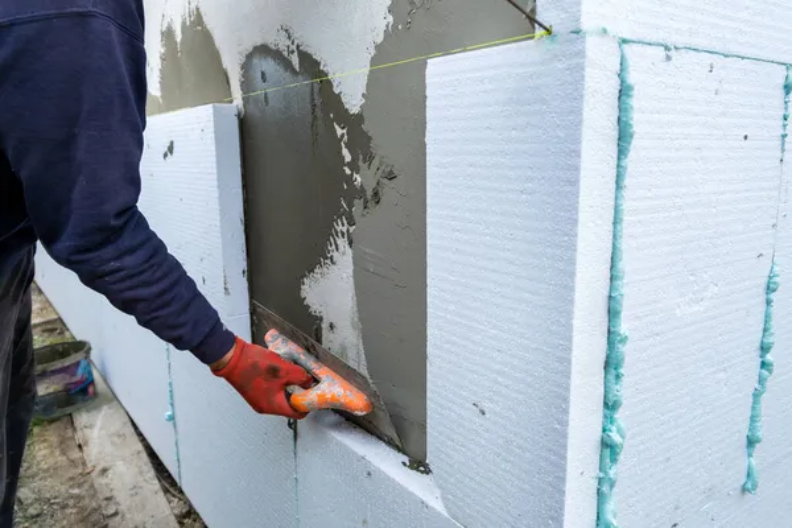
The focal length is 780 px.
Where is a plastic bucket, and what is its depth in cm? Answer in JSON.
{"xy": [64, 378], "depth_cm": 230.6}
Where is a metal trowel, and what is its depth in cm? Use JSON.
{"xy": [329, 379], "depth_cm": 109.4}
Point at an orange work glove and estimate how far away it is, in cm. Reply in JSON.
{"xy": [263, 379], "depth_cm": 106.6}
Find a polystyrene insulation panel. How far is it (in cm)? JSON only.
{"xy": [700, 291], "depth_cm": 82.5}
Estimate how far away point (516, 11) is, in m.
0.76
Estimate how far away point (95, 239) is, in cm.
89.2
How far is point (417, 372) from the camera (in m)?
0.96
